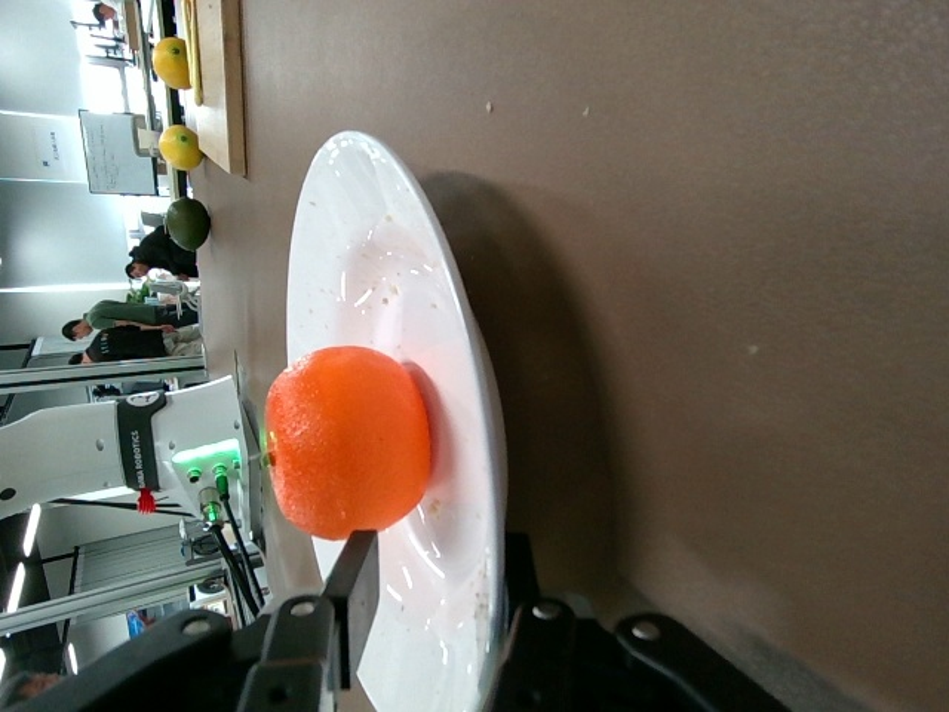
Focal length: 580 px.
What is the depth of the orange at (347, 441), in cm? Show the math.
Real span ≈ 6.0 cm
Endpoints: (267, 450), (428, 433)
Span in the image = √((428 − 267)² + (450 − 433)²) = 162 px
Depth = focal length × real span / span in the image = 580 × 6.0 / 162 = 21.5 cm
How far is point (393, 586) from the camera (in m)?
0.247
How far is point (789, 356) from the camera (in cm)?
10.2
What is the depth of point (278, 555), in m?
0.651
